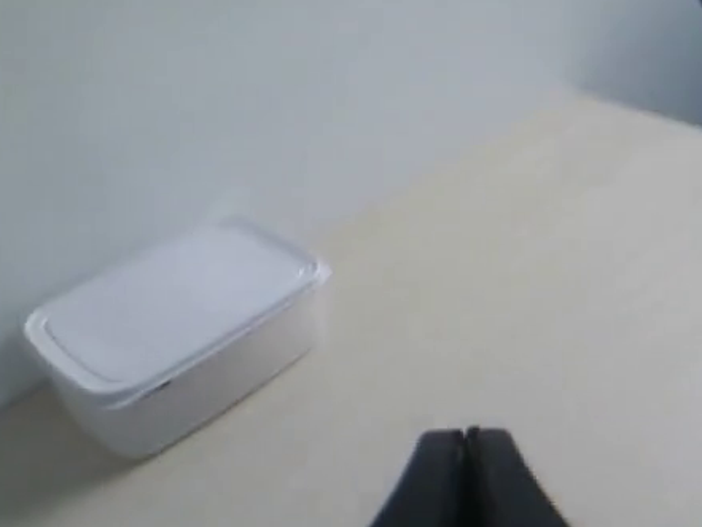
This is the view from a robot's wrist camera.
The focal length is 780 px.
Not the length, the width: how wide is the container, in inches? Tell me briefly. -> The true width of the container is 7.4 inches.
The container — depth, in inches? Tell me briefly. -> The container sits 20.5 inches from the camera.
